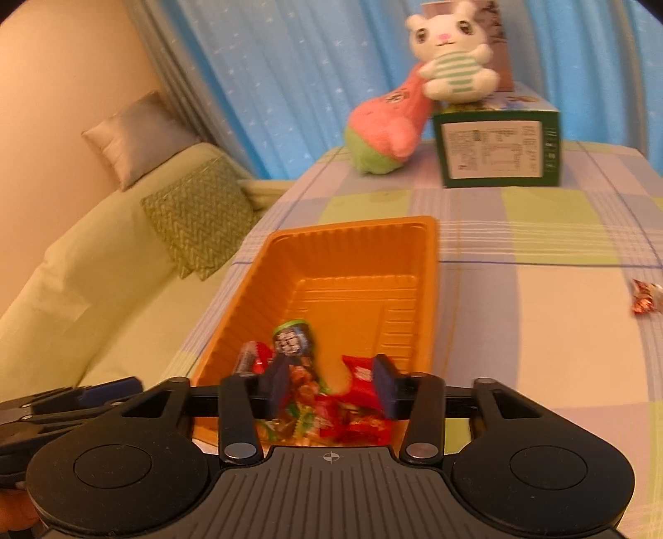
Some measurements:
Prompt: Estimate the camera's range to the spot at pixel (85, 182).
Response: 1.039 m

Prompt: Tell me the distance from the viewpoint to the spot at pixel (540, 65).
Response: 0.410 m

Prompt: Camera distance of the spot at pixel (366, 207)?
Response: 0.492 m

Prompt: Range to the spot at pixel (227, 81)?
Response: 1.029 m

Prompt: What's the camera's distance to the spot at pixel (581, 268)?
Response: 0.272 m

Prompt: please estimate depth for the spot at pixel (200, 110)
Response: 1.192 m

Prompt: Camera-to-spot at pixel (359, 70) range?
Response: 0.710 m

